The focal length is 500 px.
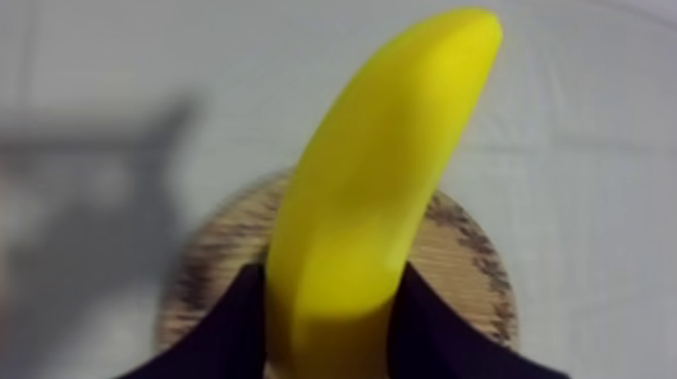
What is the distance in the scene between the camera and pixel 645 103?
1.910ft

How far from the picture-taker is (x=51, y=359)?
13.15 inches

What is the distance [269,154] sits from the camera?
41.1cm

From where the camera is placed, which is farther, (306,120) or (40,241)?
(306,120)

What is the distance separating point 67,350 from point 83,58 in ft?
0.800

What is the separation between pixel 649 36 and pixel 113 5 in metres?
0.709

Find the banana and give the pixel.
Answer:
(375, 199)

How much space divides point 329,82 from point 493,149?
18.1 cm

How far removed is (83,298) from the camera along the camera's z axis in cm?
35.0

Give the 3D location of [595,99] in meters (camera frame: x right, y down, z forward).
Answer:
(0.320, -0.111, 0.548)

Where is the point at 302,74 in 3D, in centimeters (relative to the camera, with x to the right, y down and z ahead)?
(-3.1, -10.1, 43.0)

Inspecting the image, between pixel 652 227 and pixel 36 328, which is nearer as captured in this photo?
pixel 36 328

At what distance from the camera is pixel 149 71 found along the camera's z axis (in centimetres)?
38.7

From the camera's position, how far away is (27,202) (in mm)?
344

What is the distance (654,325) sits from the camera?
20.50 inches

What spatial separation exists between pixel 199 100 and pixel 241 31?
0.075 metres

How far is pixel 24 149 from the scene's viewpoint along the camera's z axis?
348mm

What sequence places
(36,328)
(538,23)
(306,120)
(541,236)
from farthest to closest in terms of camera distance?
1. (538,23)
2. (541,236)
3. (306,120)
4. (36,328)
